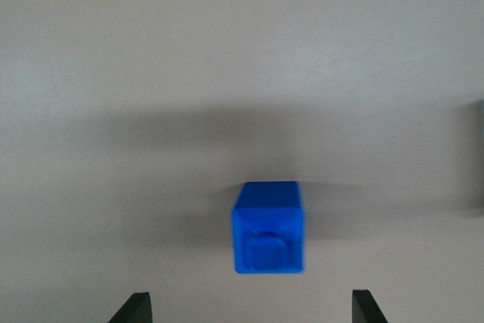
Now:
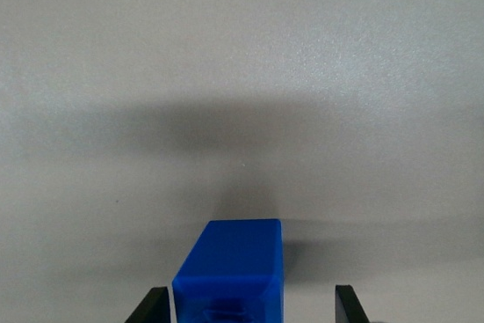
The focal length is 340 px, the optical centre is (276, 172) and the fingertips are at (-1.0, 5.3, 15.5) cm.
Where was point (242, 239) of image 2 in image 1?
[272, 192]
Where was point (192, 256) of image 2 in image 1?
[241, 198]
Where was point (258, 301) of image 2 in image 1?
[290, 224]
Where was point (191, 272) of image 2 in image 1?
[244, 206]
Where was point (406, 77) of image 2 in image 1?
[391, 79]
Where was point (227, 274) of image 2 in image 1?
[268, 207]
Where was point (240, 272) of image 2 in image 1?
[276, 207]
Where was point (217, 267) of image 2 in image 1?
[260, 204]
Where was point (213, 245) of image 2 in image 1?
[253, 195]
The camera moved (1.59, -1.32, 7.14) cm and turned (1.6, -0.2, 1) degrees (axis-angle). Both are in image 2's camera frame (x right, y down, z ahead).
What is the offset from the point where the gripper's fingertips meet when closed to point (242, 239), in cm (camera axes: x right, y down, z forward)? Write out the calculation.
In image 1: (272, 192)
Lens distortion: small
Corrected for the turn = (272, 192) rotated by (-1.6, 0.2, -1) degrees = (274, 202)
Parallax in y = 202 − 239 = -37 px
Pixels from centre = 202 − 172 = 30 px
Depth = (focal length × move down − pixels from centre × move ahead) ÷ parallax = (340 × (-1.32) − 30 × 7.14) ÷ (-37) = (-448.8 − 214.2) ÷ (-37) = -663 ÷ (-37) = 17.9 cm
Right of the camera = (x − centre x) × depth ÷ focal length = (242 − 276) × 17.9 ÷ 340 = -1.8 cm
Down from the camera = (y − centre y) × depth ÷ focal length = (239 − 172) × 17.9 ÷ 340 = 3.5 cm
Offset = (right, down, depth) − fingertips = (-1.8, 3.5, 17.9) − (-1.0, 5.3, 15.5) = (-0.8, -1.8, 2.4) cm
Between the fingers? no
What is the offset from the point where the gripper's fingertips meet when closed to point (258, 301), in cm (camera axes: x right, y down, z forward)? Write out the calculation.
In image 1: (290, 224)
Lens distortion: small
Corrected for the turn = (290, 224) rotated by (-1.6, 0.2, -1) degrees = (292, 234)
Parallax in y = 234 − 301 = -67 px
Pixels from centre = 234 − 172 = 62 px
Depth = (focal length × move down − pixels from centre × move ahead) ÷ parallax = (340 × (-1.32) − 62 × 7.14) ÷ (-67) = (-448.8 − 442.68) ÷ (-67) = -891.48 ÷ (-67) = 13.3 cm
Right of the camera = (x − centre x) × depth ÷ focal length = (258 − 276) × 13.3 ÷ 340 = -0.7 cm
Down from the camera = (y − centre y) × depth ÷ focal length = (301 − 172) × 13.3 ÷ 340 = 5.0 cm
Offset = (right, down, depth) − fingertips = (-0.7, 5.0, 13.3) − (-1.0, 5.3, 15.5) = (0.3, -0.3, -2.2) cm
Between the fingers? yes
